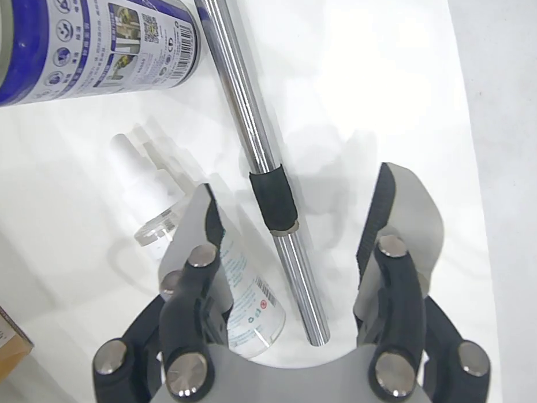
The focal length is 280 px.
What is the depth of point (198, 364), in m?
0.06
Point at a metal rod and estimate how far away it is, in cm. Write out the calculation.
Position in the image: (243, 97)
Edge pixels: (242, 145), (274, 134)
Span in pixels = √((274 − 242)² + (145 − 134)²) = 34 px
Real span ≈ 1.7 cm
Distance from the camera = focal length × real span / span in pixels = 280 × 1.7 / 34 = 14.0 cm
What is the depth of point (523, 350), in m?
0.85
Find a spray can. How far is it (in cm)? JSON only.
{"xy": [59, 17], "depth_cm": 6.3}
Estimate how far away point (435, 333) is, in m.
0.07
